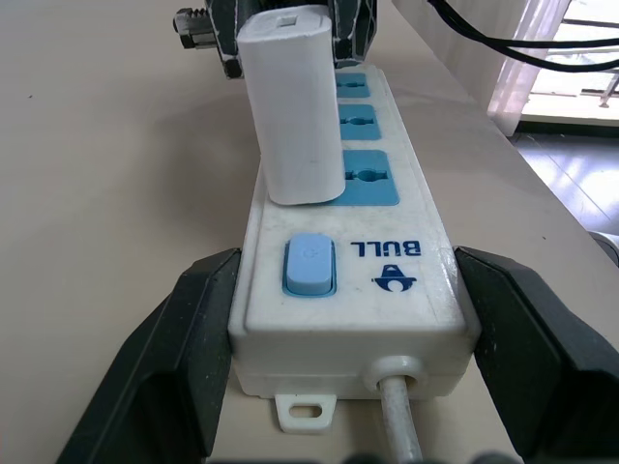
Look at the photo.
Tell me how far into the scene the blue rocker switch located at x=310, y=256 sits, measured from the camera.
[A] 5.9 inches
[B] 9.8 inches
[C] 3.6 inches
C
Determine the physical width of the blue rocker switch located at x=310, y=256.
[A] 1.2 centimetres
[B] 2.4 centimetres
A
